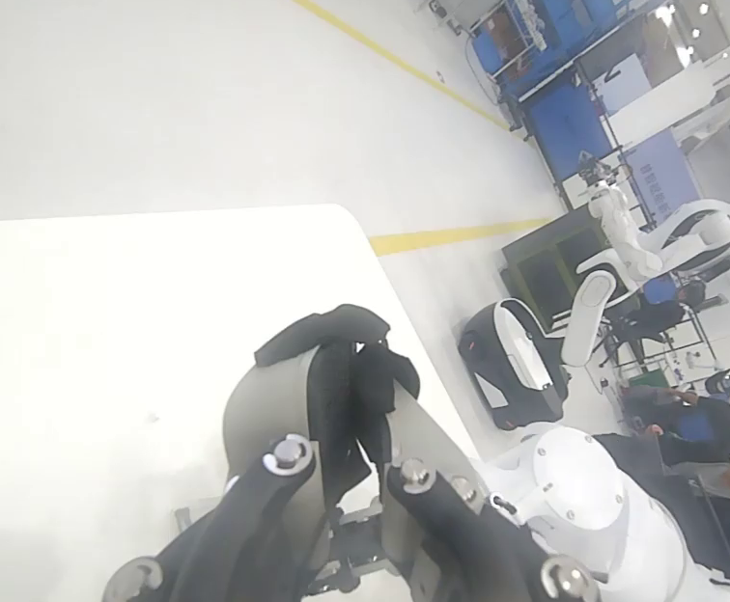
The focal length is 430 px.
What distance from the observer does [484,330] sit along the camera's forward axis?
7.566 ft

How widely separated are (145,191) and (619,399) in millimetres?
4803

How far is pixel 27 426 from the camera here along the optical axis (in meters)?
0.285

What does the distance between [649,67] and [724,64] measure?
909mm

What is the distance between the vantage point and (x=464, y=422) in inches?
83.82

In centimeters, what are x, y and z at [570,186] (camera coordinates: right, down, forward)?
(298.4, -156.5, 658.2)

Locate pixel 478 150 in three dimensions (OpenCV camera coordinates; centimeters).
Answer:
(111.2, -140.0, 447.8)

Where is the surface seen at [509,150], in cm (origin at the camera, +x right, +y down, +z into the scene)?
(176.8, -175.0, 560.1)

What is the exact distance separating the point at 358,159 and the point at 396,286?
75.0 centimetres

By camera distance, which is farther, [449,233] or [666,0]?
[666,0]

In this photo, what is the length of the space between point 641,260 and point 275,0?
2.196 meters

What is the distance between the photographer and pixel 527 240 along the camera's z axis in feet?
11.198

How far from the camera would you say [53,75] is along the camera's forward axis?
4.068ft

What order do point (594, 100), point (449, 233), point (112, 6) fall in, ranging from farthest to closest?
point (594, 100) > point (449, 233) > point (112, 6)

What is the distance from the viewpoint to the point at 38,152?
1.103 metres

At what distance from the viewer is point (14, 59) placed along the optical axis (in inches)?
46.40

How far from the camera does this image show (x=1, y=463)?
0.869 feet

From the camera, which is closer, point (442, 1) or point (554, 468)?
point (554, 468)

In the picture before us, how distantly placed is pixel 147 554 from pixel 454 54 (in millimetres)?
5950

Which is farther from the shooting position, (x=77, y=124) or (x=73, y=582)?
(x=77, y=124)

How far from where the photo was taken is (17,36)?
122.1cm

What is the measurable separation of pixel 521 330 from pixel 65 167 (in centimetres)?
201.3

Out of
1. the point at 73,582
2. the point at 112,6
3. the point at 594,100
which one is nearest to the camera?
the point at 73,582
